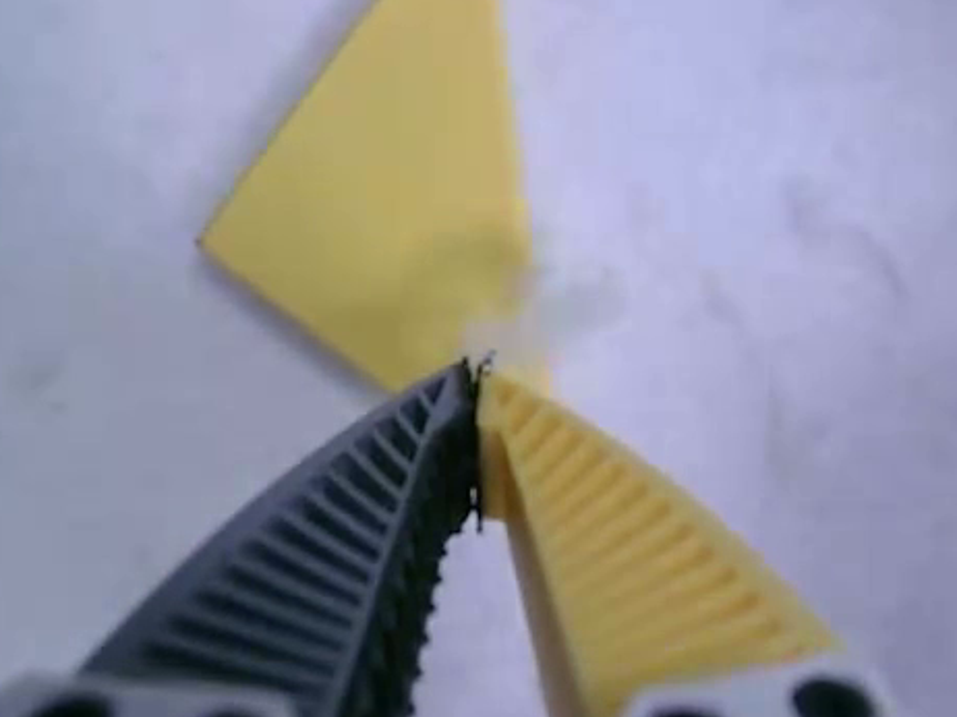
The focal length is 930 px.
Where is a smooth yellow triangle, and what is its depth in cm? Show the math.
Location: (373, 222)
Opposite edges: (333, 58), (521, 198)
Size in the image = sqrt((521 - 333)^2 + (198 - 58)^2) = 234 px
Physical size: about 3.4 cm
Depth = focal length * physical size / size in the image = 930 * 3.4 / 234 = 13.5 cm
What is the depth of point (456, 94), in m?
0.138
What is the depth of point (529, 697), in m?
0.155
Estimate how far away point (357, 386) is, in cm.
14.8
